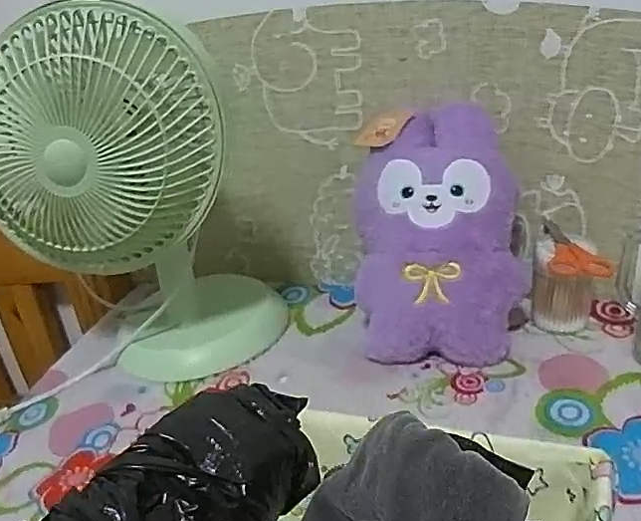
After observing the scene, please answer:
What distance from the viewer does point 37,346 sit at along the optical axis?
0.776 m

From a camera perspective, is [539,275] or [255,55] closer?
[539,275]

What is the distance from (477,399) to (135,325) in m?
0.333

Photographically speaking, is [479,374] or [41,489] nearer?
[41,489]

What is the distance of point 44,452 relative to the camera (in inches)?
17.59

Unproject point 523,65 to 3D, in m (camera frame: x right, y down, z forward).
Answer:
(0.168, -0.178, 0.503)

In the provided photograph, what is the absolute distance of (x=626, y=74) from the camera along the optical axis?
1.557ft

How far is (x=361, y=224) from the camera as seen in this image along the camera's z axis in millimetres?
516

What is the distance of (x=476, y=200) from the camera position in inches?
18.67

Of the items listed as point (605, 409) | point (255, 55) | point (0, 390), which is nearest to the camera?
point (605, 409)

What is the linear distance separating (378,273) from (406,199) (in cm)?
6.3

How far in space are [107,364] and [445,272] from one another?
1.059 feet

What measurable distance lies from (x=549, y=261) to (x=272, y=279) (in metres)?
0.301

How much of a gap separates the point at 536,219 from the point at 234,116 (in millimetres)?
312

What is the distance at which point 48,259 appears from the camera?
46.7 centimetres

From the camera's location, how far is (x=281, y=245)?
64.7 centimetres

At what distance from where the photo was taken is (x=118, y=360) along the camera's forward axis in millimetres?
550

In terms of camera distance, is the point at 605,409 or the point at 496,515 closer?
the point at 496,515

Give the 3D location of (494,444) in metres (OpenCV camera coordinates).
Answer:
(0.076, 0.080, 0.253)

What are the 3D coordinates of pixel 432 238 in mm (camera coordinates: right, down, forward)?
(85, -17, 469)

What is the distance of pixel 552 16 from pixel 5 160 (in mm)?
451

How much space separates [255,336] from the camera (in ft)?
1.783

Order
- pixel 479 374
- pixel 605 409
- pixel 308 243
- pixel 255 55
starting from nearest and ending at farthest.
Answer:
pixel 605 409
pixel 479 374
pixel 255 55
pixel 308 243
